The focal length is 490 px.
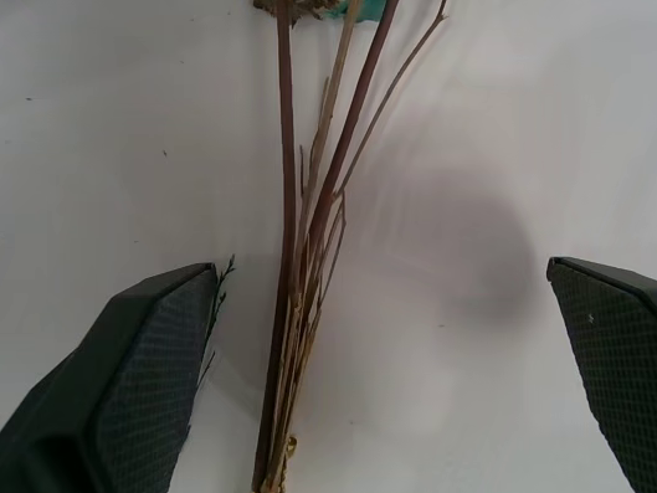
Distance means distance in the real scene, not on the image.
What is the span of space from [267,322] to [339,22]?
0.229 ft

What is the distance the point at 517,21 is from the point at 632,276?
67 mm

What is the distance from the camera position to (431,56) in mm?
112

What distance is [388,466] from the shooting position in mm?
108

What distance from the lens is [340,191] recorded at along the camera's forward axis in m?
0.107

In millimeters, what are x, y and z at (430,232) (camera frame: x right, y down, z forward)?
(23, -3, 112)

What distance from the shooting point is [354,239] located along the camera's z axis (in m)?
0.110

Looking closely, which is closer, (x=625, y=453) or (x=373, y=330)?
(x=625, y=453)

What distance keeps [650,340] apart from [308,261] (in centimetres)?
6.2

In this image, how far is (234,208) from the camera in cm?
10.9

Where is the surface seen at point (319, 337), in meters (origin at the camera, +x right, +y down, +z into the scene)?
(-0.002, 0.019, 0.106)

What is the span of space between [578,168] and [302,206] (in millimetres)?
66

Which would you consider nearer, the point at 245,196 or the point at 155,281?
the point at 155,281

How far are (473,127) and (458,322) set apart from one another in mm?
45

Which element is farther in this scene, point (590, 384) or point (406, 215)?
point (406, 215)

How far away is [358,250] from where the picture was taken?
11.0cm

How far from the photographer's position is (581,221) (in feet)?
0.367

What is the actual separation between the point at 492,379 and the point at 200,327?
65 millimetres

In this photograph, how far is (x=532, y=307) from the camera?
11.2 cm

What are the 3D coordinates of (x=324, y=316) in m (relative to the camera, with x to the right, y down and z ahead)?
(-0.001, 0.015, 0.107)

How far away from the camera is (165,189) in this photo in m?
0.108
